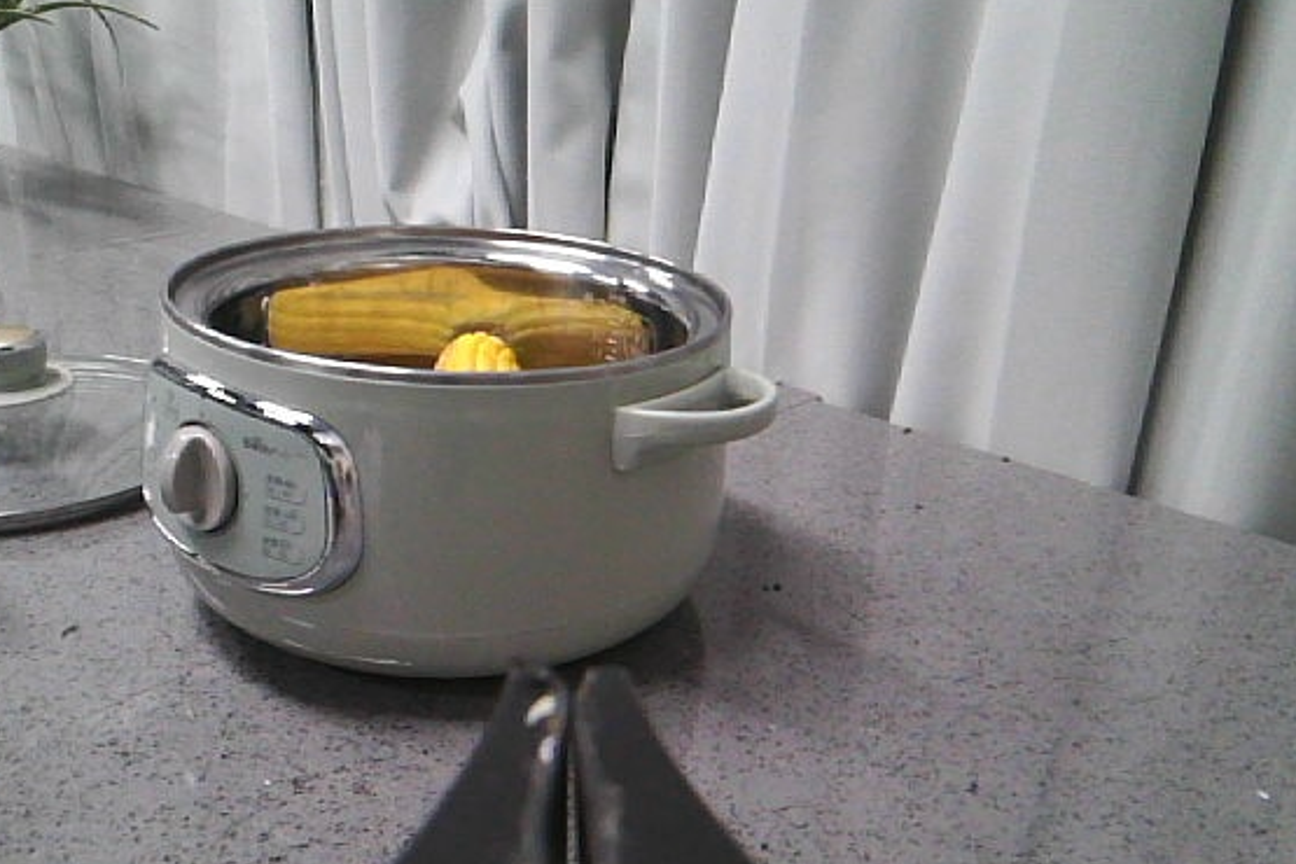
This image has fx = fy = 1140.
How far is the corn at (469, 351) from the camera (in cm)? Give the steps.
True size ≈ 3.4 cm
Endpoints: (442, 351), (512, 351)
Apparent size = 512 - 442 = 70 px
Depth = focal length · true size / apparent size = 1140 · 3.4 / 70 = 55.4 cm
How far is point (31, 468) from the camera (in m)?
0.600
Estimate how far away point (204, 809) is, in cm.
37.5
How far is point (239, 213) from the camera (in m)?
1.227
